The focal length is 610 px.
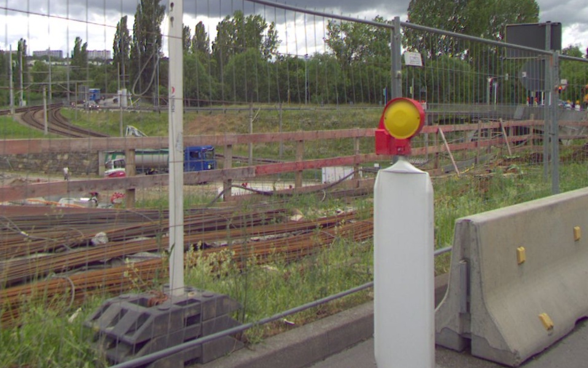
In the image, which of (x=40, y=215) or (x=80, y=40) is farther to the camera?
(x=40, y=215)

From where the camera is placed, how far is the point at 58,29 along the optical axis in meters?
2.32

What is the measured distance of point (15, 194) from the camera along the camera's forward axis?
6.19 m

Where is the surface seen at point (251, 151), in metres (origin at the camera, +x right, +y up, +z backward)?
(-0.24, 0.17, -3.36)

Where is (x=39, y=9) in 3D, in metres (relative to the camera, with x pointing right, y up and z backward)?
(-1.01, 0.66, -2.24)

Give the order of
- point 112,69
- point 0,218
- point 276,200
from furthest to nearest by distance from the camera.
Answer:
1. point 0,218
2. point 276,200
3. point 112,69

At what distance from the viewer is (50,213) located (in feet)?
129

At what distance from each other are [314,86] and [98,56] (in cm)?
172

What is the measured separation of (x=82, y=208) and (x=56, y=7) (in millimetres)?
39829

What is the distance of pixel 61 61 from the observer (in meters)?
2.31

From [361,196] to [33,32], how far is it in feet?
28.8

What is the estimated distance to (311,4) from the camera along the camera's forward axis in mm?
3957

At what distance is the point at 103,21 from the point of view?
245cm

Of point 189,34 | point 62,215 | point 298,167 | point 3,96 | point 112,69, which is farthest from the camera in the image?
point 298,167

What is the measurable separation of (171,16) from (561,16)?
1000cm

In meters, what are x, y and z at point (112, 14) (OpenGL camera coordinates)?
(-0.80, 0.72, -2.57)

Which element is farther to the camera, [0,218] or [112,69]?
[0,218]

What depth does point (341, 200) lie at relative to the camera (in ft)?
30.9

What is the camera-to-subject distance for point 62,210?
39.9 meters

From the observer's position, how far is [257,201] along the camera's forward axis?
8670 mm

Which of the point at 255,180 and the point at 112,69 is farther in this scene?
the point at 255,180

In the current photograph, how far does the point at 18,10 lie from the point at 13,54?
0.17 meters

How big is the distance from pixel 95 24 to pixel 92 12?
7cm
